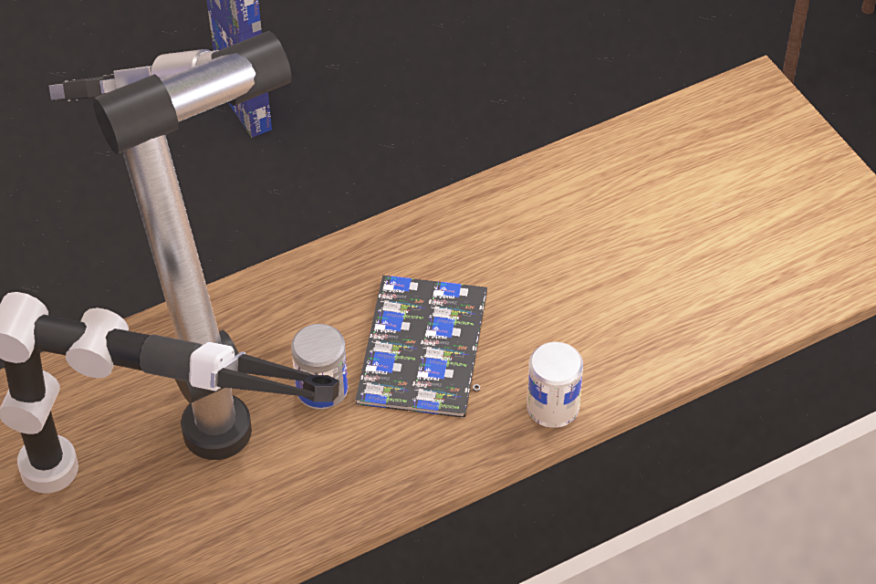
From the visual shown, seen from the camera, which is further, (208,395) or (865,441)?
(208,395)

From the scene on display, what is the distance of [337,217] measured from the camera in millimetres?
4138

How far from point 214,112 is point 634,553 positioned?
236.8 cm

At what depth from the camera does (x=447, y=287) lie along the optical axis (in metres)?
2.885

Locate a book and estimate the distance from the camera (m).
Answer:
(422, 346), 2.818 m

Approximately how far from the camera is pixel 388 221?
2979 millimetres

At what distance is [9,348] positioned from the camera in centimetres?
242.2

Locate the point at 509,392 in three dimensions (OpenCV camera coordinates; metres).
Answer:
(0.101, 0.143, 2.780)

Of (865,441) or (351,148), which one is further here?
(351,148)

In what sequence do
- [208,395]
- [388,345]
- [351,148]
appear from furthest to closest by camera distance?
[351,148]
[388,345]
[208,395]

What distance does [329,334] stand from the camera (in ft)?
8.884

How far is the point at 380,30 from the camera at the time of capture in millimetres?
4486

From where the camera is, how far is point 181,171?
4.222 m

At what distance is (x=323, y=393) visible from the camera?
236.3 cm

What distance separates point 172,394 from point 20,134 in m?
1.676

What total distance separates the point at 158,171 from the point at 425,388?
0.572m

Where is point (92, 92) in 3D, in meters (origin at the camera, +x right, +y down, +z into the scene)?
(-0.458, -0.264, 2.602)

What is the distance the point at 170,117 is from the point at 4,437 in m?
0.629
